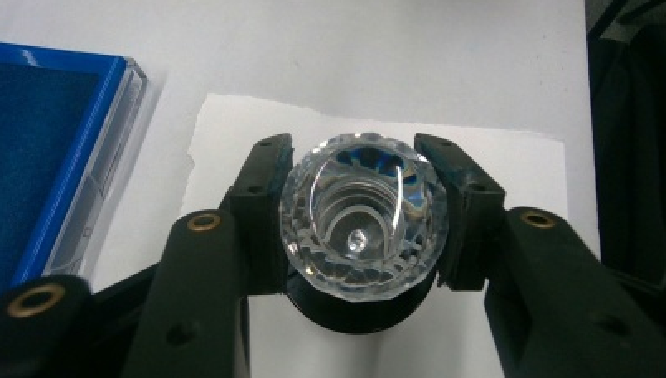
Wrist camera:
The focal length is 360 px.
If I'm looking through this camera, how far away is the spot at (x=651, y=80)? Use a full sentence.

In this image, the depth of the spot at (x=651, y=80) is roughly 8.9 inches.

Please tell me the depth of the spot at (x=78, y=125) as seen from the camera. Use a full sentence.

Relative to the camera, the spot at (x=78, y=125) sits at a depth of 5.3 inches.

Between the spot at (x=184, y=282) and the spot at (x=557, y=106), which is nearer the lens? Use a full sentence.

Depth-wise, of the spot at (x=557, y=106) and the spot at (x=184, y=282), the nearer is the spot at (x=184, y=282).

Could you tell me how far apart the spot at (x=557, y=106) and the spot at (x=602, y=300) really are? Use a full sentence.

The straight-line distance between the spot at (x=557, y=106) and the spot at (x=602, y=300) is 4.5 inches.

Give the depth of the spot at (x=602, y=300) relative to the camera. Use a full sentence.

The z-distance from the camera to the spot at (x=602, y=300) is 2.2 inches.

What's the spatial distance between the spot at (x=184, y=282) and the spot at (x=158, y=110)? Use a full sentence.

Between the spot at (x=184, y=282) and the spot at (x=158, y=110), the distance is 4.6 inches.

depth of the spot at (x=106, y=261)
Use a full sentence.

The image puts the spot at (x=106, y=261) at a depth of 5.2 inches.

